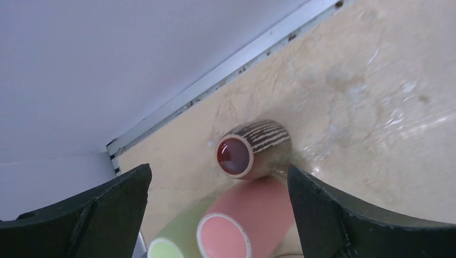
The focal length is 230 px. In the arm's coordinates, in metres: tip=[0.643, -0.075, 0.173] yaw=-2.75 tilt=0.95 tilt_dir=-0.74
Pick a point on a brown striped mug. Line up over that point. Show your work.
Brown striped mug: pixel (254, 147)
Spot straight below the gripper: (265, 156)
Gap right in the picture ≈ -0.006 m
Gap up in the picture ≈ 0.008 m
Picture right, in the arm's axes = (cos(yaw), sin(yaw)) = (cos(-2.75), sin(-2.75)) = (-0.924, -0.382)
Picture up, in the arm's axes = (-sin(yaw), cos(yaw)) = (0.382, -0.924)
Move = gap right × picture right + gap up × picture up = -0.006 × (-0.924, -0.382) + 0.008 × (0.382, -0.924) = (0.009, -0.005) m
Goal = tip + move = (0.643, -0.075) + (0.009, -0.005) = (0.652, -0.080) m
Distance to move = √(0.009² + (-0.005)²) = 0.010 m
Lined up before the move (within 0.02 m)? 0.010 < 0.02, so yes
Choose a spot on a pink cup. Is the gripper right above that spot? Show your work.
Pink cup: pixel (247, 221)
Spot straight below the gripper: (265, 156)
Gap right in the picture ≈ -0.008 m
Gap up in the picture ≈ -0.057 m
Picture right, in the arm's axes = (cos(yaw), sin(yaw)) = (cos(-2.75), sin(-2.75)) = (-0.924, -0.382)
Picture up, in the arm's axes = (-sin(yaw), cos(yaw)) = (0.382, -0.924)
Move = gap right × picture right + gap up × picture up = -0.008 × (-0.924, -0.382) + (-0.057) × (0.382, -0.924) = (-0.014, 0.056) m
Goal = tip + move = (0.643, -0.075) + (-0.014, 0.056) = (0.629, -0.019) m
Distance to move = √((-0.014)² + 0.056²) = 0.058 m
Lined up (within 0.02 m)? 0.058 ≥ 0.02, so no
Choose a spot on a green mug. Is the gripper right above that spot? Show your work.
Green mug: pixel (175, 244)
Spot straight below the gripper: (265, 156)
Gap right in the picture ≈ -0.087 m
Gap up in the picture ≈ -0.095 m
Picture right, in the arm's axes = (cos(yaw), sin(yaw)) = (cos(-2.75), sin(-2.75)) = (-0.924, -0.382)
Picture up, in the arm's axes = (-sin(yaw), cos(yaw)) = (0.382, -0.924)
Move = gap right × picture right + gap up × picture up = -0.087 × (-0.924, -0.382) + (-0.095) × (0.382, -0.924) = (0.044, 0.121) m
Goal = tip + move = (0.643, -0.075) + (0.044, 0.121) = (0.687, 0.046) m
Distance to move = √(0.044² + 0.121²) = 0.129 m
Lined up (within 0.02 m)? 0.129 ≥ 0.02, so no
